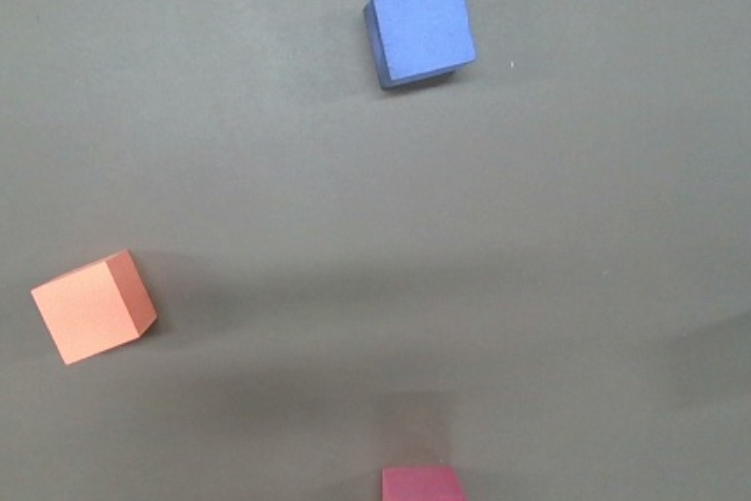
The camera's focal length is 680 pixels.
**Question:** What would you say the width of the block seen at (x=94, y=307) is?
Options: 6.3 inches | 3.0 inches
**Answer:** 3.0 inches

